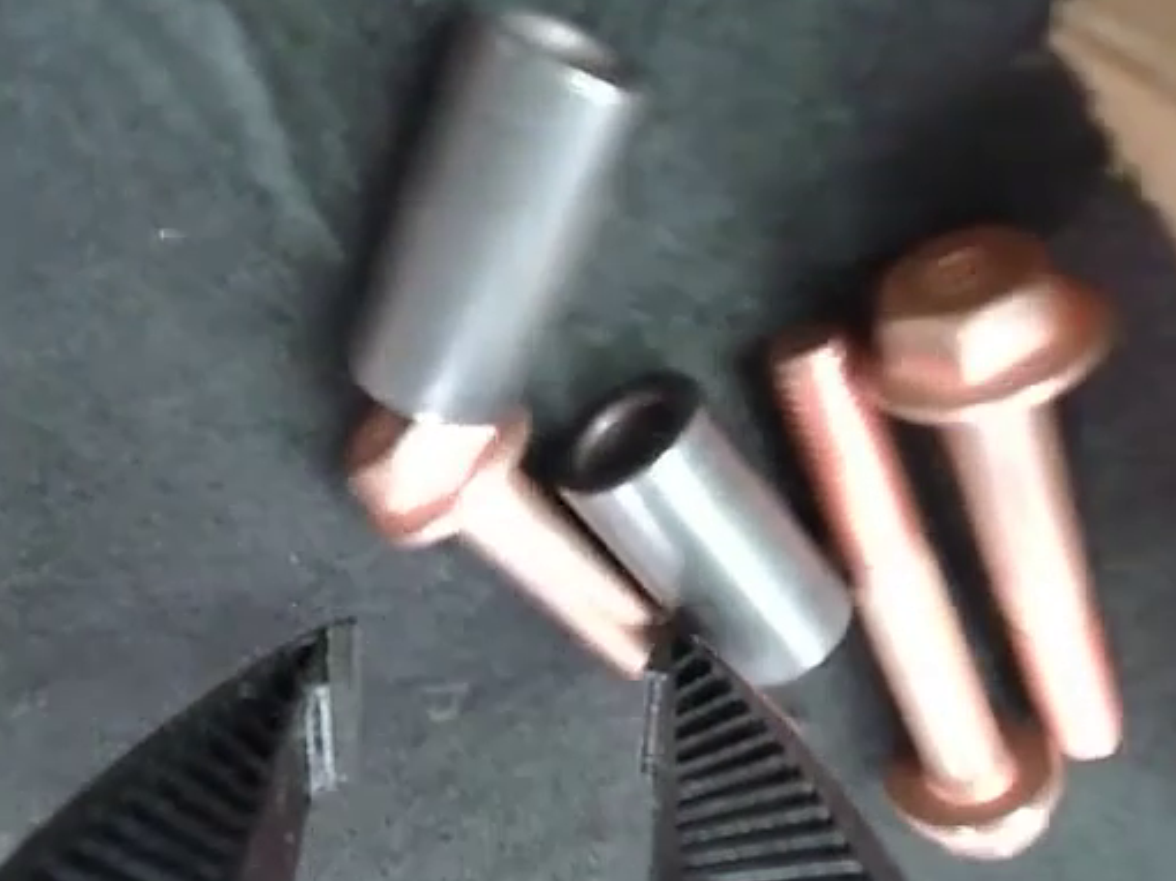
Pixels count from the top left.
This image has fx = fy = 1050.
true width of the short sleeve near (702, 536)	0.019m
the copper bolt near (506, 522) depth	0.118m
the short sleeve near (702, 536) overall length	0.041m
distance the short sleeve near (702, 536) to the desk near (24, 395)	0.077m
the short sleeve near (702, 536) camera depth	0.115m
